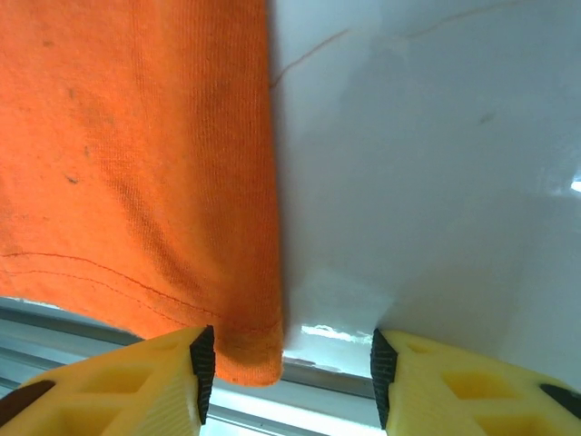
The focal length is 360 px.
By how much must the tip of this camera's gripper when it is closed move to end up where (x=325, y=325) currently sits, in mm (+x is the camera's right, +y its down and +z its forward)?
(9, -4, 5)

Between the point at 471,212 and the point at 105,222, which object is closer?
the point at 471,212

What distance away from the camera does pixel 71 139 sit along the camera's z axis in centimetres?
9.1

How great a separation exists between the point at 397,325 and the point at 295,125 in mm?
55

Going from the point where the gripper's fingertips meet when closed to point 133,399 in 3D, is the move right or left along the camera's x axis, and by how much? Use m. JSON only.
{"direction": "left", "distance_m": 0.027}

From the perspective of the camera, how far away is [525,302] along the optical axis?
74 mm

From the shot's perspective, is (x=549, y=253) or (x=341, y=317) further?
(x=341, y=317)

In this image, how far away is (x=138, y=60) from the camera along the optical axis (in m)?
0.074

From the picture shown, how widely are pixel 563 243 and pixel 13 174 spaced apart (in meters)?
0.142

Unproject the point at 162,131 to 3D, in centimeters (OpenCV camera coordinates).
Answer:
(-2.8, -1.9, 7.9)

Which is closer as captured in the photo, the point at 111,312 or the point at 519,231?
the point at 519,231

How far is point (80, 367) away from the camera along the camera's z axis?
0.069 metres

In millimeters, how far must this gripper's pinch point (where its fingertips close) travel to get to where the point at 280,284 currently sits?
16

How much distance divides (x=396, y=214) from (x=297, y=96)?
0.105 feet

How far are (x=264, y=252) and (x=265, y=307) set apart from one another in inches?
0.61

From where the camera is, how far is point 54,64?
0.084 meters

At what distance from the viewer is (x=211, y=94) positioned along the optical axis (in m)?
0.069

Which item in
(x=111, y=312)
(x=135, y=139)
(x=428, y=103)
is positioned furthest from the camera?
(x=111, y=312)

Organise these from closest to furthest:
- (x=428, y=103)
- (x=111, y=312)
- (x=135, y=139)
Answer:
(x=428, y=103) < (x=135, y=139) < (x=111, y=312)

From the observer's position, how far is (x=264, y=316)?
9.2 centimetres

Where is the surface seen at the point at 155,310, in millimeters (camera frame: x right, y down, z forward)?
(-39, 27, 104)

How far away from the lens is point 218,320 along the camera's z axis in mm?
95

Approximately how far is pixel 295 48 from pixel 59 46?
0.057 meters

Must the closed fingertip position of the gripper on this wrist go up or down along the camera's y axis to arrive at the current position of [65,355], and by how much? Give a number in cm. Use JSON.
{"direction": "down", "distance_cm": 3.2}

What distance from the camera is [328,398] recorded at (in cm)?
11.0

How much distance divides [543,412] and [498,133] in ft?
0.151

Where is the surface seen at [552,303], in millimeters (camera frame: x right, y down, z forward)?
(54, 18, 72)
